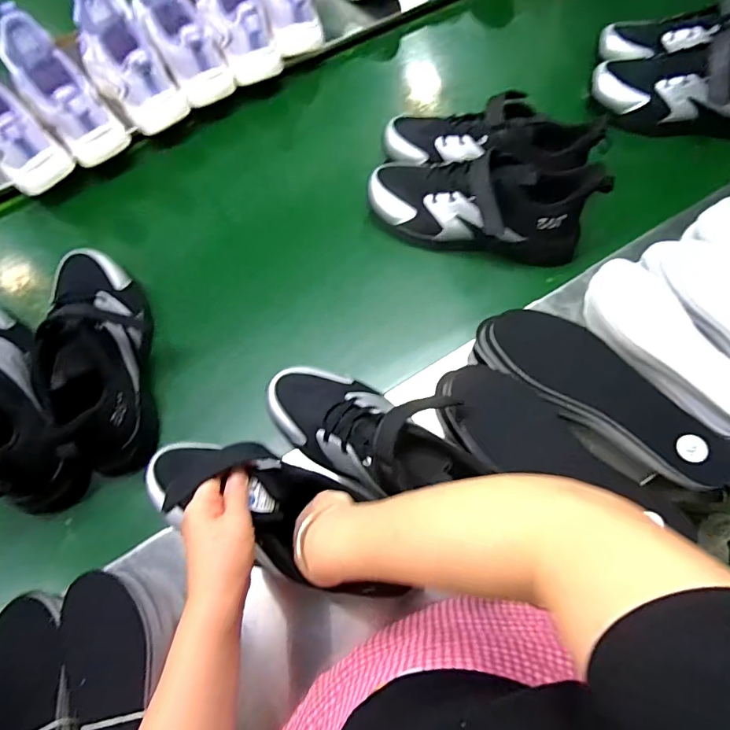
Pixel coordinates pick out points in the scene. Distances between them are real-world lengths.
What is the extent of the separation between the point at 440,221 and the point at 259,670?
571 millimetres

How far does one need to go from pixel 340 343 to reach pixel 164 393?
232 millimetres

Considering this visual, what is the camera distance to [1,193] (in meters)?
0.708

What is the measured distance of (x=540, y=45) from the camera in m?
0.865

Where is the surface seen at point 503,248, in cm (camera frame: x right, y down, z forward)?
(18.6, -15.7, 64.1)

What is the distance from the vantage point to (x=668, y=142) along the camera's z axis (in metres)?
0.784

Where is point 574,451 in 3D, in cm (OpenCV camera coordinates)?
(21.0, 8.7, 47.7)

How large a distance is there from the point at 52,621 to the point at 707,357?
0.702 meters

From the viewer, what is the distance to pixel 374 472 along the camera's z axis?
44.4 cm

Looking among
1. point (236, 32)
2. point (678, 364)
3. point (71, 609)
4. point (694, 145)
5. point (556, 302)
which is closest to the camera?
point (71, 609)

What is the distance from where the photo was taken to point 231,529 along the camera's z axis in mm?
367

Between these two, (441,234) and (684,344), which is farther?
(441,234)

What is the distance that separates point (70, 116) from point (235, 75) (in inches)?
9.79

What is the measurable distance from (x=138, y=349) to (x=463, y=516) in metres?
0.469

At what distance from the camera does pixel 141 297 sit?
2.058 feet

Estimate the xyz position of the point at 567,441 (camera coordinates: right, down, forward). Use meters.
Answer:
(0.204, 0.077, 0.480)

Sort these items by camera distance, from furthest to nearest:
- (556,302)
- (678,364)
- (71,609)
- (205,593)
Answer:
(556,302) → (678,364) → (71,609) → (205,593)

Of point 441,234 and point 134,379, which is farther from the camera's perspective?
point 441,234

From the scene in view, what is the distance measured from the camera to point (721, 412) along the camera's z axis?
0.497m

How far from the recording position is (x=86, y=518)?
0.543 meters

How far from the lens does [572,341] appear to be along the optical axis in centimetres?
51.3

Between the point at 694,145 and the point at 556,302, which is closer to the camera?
the point at 556,302

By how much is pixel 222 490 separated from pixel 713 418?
49.7 centimetres
